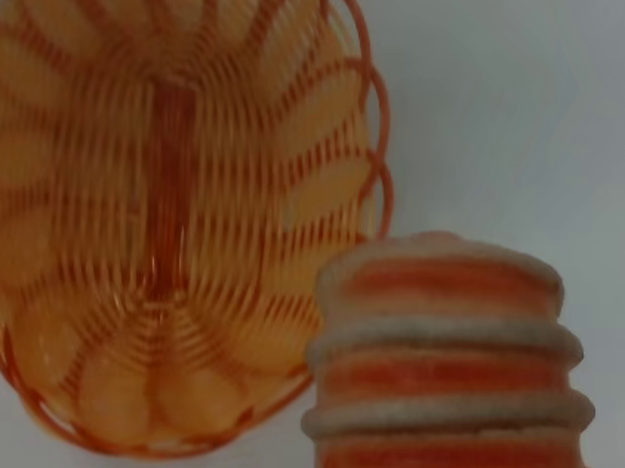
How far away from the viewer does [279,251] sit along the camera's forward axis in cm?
30.6

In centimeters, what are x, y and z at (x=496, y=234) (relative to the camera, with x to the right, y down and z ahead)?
(7.0, 0.0, 34.7)

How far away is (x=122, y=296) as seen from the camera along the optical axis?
11.40 inches

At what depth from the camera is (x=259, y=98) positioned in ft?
1.036

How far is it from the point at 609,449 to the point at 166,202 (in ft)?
0.612

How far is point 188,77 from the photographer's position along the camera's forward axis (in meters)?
0.312

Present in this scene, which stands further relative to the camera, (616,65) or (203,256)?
(616,65)

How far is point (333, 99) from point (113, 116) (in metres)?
0.075

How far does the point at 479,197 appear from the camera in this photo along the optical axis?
34.9 cm

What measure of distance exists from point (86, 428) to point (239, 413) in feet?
0.148

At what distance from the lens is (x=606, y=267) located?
355 millimetres

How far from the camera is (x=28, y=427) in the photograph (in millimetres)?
288

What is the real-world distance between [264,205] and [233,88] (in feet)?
0.141

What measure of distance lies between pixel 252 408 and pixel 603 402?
0.477 feet

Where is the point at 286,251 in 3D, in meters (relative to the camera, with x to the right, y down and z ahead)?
(-0.009, 0.006, 0.306)

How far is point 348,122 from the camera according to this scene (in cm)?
30.6

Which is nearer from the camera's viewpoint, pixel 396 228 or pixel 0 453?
pixel 0 453

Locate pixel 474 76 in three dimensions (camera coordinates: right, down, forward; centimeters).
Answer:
(6.4, -6.2, 36.1)

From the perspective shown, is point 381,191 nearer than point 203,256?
No

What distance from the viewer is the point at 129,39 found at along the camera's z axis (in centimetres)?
30.8

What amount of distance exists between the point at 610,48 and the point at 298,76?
5.70 inches
